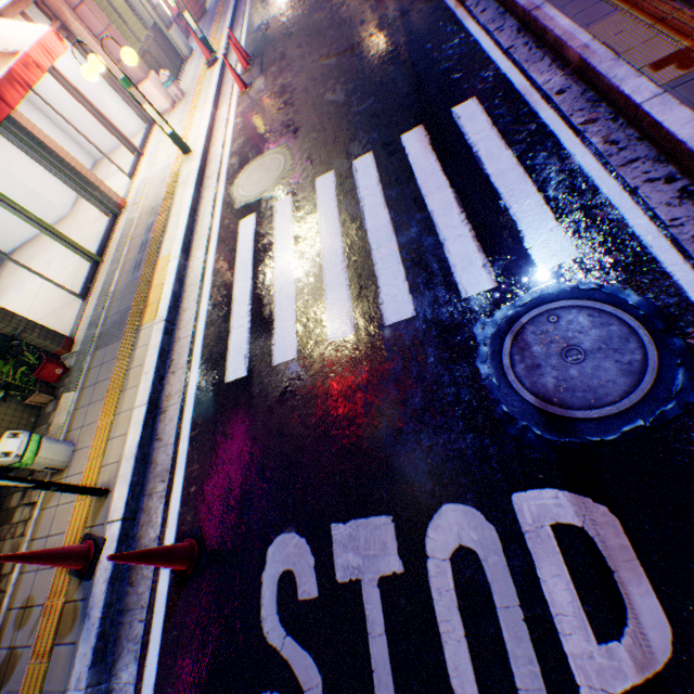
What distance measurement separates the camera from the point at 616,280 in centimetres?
292

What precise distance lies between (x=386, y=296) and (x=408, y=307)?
32cm

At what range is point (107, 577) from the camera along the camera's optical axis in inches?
140

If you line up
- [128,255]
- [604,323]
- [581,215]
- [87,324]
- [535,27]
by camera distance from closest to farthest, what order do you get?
[604,323] < [581,215] < [535,27] < [87,324] < [128,255]

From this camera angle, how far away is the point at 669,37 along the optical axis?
11.6 ft

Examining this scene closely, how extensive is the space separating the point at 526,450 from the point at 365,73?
723cm

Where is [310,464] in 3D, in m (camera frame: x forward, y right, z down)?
(3.37, -0.35, 1.14)

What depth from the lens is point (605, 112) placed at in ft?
12.2

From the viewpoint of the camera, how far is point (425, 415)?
3098mm

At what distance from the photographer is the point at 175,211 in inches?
275

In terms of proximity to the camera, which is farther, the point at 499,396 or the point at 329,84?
the point at 329,84

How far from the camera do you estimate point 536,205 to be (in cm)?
360

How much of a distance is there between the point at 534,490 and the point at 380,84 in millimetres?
6814

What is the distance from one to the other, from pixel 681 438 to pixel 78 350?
7.91 metres

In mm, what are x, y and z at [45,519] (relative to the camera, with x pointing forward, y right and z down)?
(4391, -3821, 2188)

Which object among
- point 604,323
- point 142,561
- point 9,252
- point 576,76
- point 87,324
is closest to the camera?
point 604,323

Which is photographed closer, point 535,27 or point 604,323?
point 604,323

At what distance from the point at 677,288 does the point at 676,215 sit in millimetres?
739

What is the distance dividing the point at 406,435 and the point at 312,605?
155 centimetres

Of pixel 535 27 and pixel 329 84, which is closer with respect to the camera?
pixel 535 27

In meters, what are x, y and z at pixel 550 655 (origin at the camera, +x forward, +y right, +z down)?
(2.10, 1.23, 1.87)

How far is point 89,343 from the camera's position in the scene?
598 cm

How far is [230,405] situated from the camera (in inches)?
165
